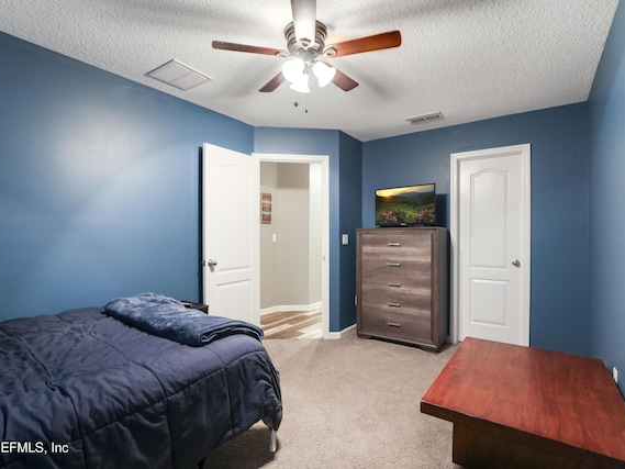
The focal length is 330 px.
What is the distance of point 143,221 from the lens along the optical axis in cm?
274

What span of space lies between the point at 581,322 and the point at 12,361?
4.20m

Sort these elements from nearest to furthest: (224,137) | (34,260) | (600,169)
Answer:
(34,260) → (600,169) → (224,137)

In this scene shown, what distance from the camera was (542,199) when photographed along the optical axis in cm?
338

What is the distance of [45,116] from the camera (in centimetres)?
218

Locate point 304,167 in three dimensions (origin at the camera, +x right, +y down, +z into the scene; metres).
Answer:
(-0.13, -1.08, 5.38)

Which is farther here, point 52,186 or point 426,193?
point 426,193

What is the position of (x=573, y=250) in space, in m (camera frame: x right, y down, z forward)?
(2.44, 0.15, 3.23)

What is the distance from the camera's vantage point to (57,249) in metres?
2.23

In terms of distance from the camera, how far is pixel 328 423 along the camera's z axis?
2129 millimetres

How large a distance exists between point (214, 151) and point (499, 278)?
3215 millimetres

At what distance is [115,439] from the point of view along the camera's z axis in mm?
1121

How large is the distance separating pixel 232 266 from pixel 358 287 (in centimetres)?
149

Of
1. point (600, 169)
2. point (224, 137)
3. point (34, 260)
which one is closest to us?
point (34, 260)

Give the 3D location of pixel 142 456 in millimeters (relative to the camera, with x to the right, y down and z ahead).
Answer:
(-616, 802, 1180)

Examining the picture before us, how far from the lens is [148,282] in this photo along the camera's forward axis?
278 cm

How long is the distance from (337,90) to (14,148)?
2.37 m

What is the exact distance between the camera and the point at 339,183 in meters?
3.97

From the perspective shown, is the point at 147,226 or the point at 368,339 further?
the point at 368,339

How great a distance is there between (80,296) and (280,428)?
5.55ft

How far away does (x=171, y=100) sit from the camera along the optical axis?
2951mm

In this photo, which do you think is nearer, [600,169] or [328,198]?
[600,169]

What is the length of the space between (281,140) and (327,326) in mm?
2241
